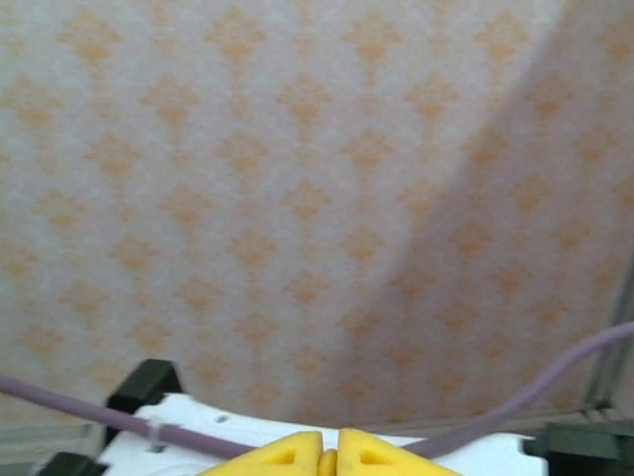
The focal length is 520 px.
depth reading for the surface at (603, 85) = 59.6 centimeters
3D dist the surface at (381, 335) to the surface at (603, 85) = 42.1 centimeters
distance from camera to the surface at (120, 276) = 64.9 centimeters
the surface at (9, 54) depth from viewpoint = 52.6 centimeters
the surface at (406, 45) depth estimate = 55.6 centimeters
